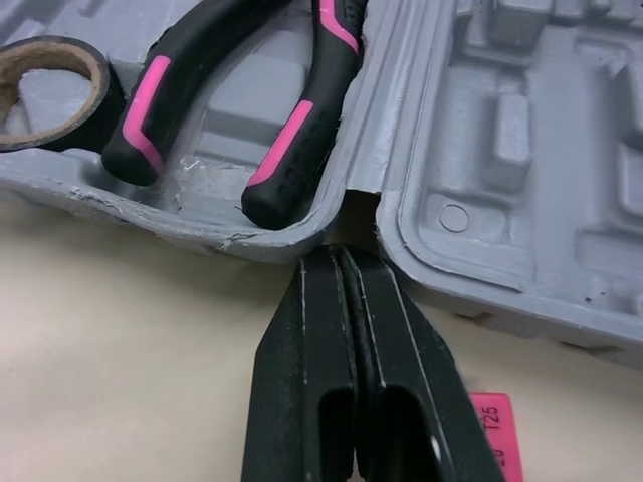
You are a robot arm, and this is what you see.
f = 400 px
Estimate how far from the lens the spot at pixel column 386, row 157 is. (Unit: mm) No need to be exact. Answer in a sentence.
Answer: Looking through the camera, the spot at pixel column 386, row 157 is about 89mm away.
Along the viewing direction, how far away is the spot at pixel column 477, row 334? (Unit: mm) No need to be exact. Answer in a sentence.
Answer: The estimated depth of the spot at pixel column 477, row 334 from the camera is 98mm.
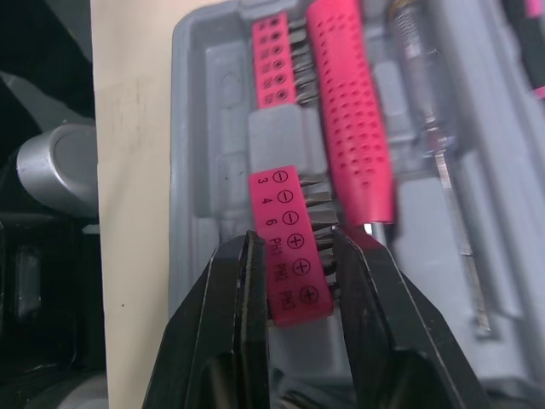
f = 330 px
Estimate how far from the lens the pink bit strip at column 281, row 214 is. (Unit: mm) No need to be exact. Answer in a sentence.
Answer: Looking through the camera, the pink bit strip at column 281, row 214 is about 109mm away.
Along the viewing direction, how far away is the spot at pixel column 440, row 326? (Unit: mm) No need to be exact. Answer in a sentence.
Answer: The estimated depth of the spot at pixel column 440, row 326 from the camera is 62mm.
